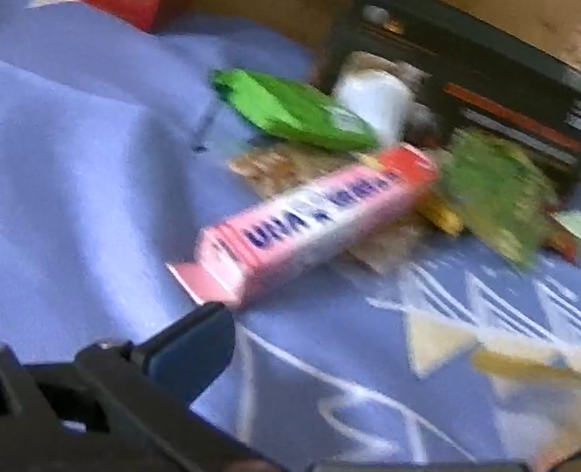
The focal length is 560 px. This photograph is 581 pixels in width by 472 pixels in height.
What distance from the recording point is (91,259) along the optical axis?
0.691 feet

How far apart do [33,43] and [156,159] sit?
0.14 m

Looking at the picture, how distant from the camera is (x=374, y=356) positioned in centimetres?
21.6

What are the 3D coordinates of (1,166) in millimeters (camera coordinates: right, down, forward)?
(-133, -27, 231)

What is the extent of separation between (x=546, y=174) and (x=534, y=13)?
196 millimetres

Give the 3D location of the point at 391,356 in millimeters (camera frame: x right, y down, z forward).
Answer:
(39, 48, 218)

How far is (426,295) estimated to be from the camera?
255mm

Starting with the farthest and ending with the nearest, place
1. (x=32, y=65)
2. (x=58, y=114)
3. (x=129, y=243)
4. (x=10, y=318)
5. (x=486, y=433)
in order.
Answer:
1. (x=32, y=65)
2. (x=58, y=114)
3. (x=129, y=243)
4. (x=486, y=433)
5. (x=10, y=318)

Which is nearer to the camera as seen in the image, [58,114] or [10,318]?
[10,318]

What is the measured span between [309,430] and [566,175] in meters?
0.31

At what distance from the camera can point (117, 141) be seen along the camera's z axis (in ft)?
0.88

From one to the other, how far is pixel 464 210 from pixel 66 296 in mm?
203

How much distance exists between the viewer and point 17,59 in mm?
300

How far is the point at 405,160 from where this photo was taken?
0.901 feet

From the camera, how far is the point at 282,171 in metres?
0.28

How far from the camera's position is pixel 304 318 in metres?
0.22

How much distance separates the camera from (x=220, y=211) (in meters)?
0.26

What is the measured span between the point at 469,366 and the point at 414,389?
0.03m

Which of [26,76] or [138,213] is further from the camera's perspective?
[26,76]

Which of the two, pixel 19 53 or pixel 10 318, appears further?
pixel 19 53

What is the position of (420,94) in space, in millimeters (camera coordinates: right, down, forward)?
(82, -91, 347)

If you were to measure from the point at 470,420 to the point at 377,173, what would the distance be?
4.73 inches

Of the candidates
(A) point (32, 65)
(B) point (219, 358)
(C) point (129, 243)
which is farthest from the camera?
(A) point (32, 65)
